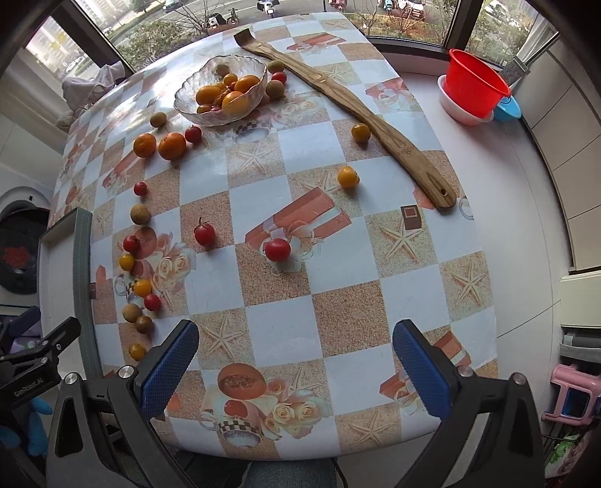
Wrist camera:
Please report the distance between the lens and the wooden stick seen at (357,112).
22.8 cm.
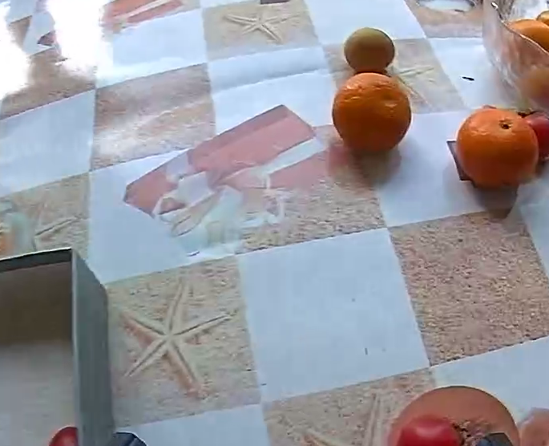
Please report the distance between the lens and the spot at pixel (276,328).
19.1 cm.
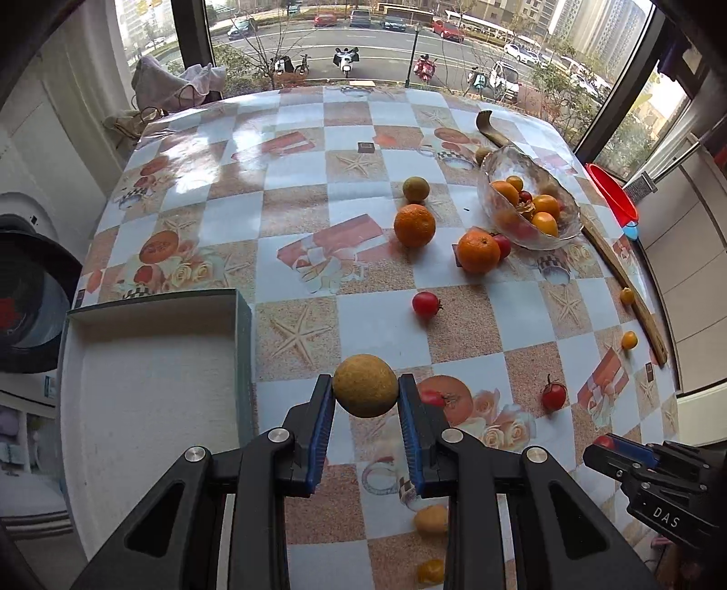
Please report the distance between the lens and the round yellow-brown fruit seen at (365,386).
10.6 cm.
